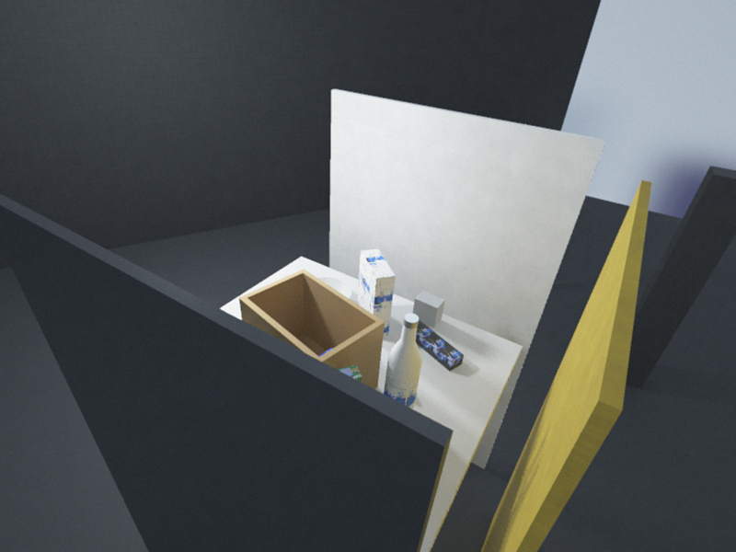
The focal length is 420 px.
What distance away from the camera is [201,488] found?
2.583 ft

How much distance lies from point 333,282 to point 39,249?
0.855 meters

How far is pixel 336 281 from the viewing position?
4.666ft

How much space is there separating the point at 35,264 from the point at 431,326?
0.986 meters

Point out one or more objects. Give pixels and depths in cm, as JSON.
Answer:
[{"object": "block", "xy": [429, 308], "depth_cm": 128.6}, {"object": "box", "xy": [438, 347], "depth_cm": 118.3}, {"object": "bottle", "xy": [404, 365], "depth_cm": 89.6}]

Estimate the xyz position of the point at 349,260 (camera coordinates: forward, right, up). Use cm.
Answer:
(177.1, -8.0, 6.4)

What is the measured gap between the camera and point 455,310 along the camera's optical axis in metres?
1.590

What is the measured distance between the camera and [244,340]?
0.461 metres

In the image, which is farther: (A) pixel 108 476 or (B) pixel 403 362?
(A) pixel 108 476

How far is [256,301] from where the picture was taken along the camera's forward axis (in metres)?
1.048

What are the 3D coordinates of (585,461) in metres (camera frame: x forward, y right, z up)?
(0.427, 0.221, -0.188)

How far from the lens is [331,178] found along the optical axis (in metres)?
1.625

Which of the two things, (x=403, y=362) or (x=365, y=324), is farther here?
(x=365, y=324)

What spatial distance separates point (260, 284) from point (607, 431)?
47.70 inches

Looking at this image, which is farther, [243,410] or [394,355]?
[394,355]

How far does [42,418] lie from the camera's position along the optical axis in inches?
78.04

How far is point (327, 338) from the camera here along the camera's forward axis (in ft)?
3.804

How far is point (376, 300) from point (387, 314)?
2.68 inches
